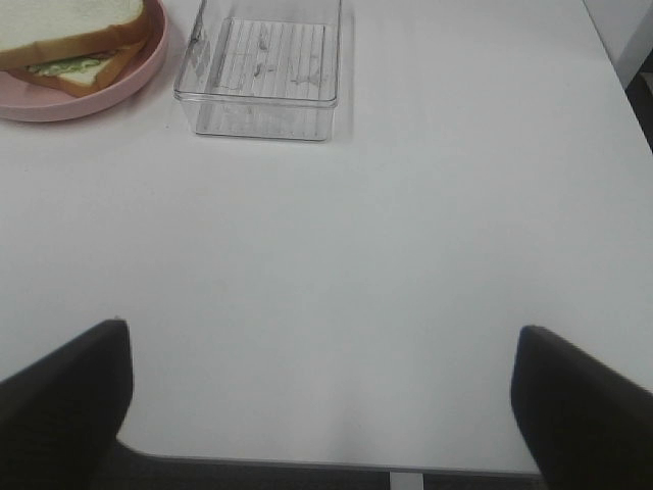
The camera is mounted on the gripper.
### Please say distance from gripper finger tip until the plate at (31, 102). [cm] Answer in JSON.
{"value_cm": 44.7}

